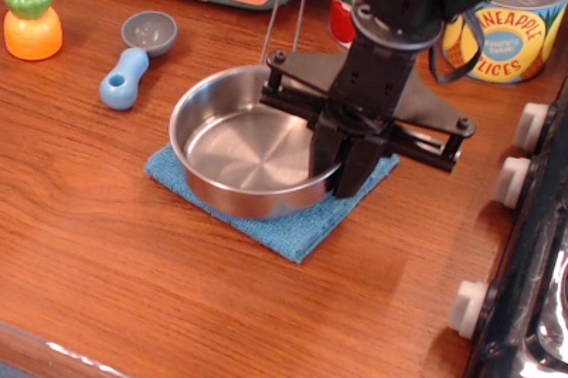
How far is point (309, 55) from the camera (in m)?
0.425
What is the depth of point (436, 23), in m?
0.377
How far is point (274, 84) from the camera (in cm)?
43.4
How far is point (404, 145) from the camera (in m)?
0.423
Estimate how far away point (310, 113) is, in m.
0.434
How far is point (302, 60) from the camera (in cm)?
42.2
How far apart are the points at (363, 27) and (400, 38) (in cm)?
1.6
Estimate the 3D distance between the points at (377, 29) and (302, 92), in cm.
6.9
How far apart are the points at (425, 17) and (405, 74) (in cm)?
3.1
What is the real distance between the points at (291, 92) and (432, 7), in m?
0.092
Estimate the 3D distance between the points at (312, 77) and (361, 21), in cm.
4.8
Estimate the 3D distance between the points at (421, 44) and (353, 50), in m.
0.033
